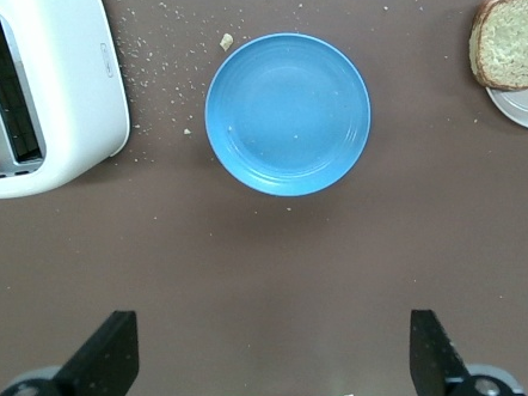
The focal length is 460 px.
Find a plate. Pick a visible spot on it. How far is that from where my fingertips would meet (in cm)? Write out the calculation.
Where the fingertips would meet: at (275, 320), depth: about 16.4 cm
Plate: at (286, 101), depth: about 57.0 cm
Ahead = object depth - fingertip depth = 57.0 - 16.4 = 40.6 cm
Right of the fingertips: about -1.3 cm
Down from the fingertips: about -11.6 cm
Straight-line distance = sqrt(ahead^2 + right^2 + down^2) = sqrt(40.6^2 + (-1.3)^2 + (-11.6)^2) = 42.2 cm
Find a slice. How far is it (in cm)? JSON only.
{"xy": [525, 32], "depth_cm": 52.2}
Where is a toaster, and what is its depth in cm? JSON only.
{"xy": [23, 14], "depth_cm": 39.0}
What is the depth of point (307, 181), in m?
0.586
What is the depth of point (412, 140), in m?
0.592
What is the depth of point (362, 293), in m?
0.646
